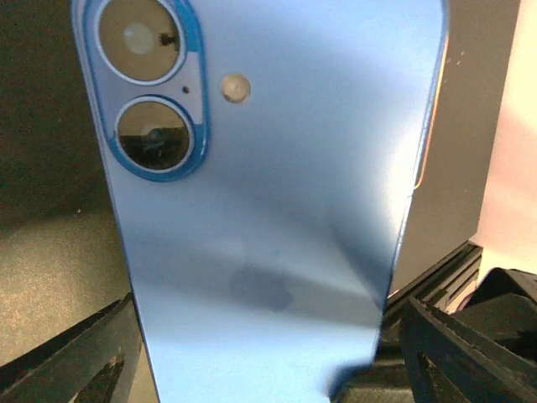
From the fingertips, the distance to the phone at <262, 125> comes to 57 mm.
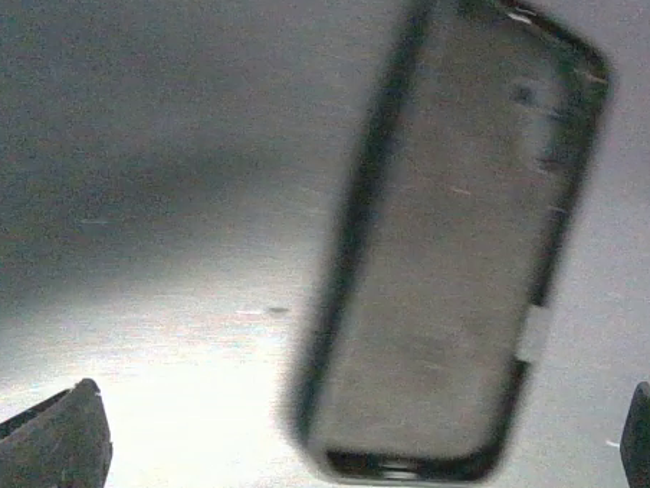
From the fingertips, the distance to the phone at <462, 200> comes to 98 mm.
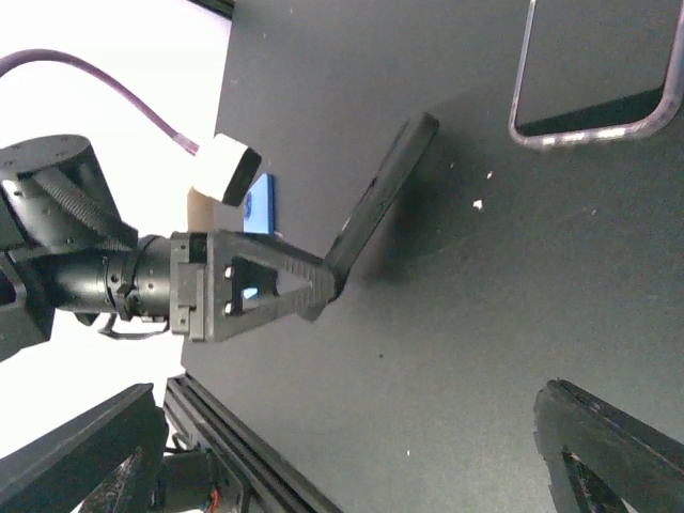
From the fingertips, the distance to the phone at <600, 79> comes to 195 mm.
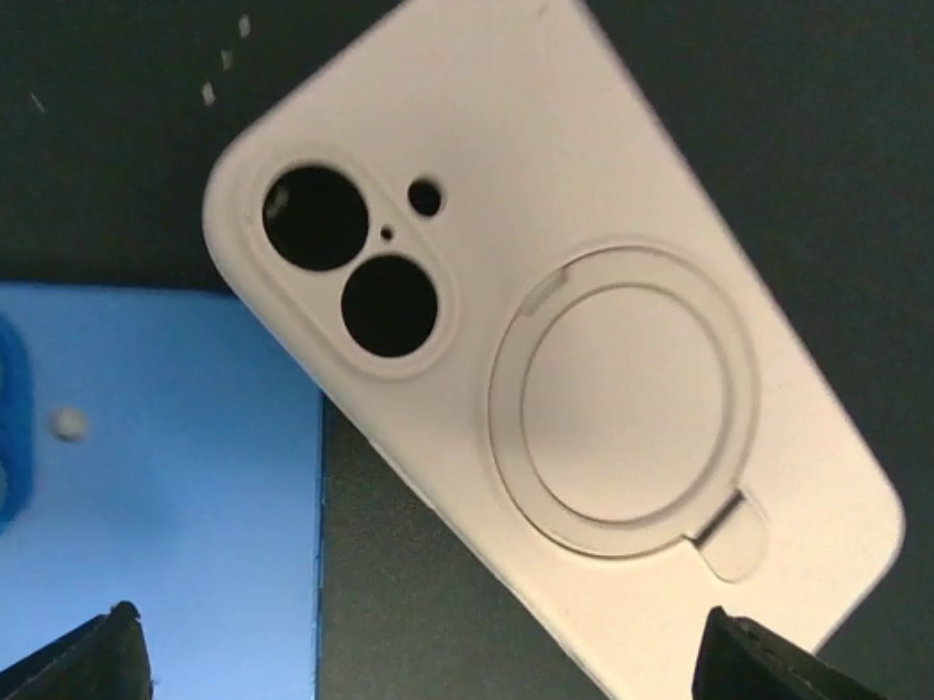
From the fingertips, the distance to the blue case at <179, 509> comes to 50 mm.
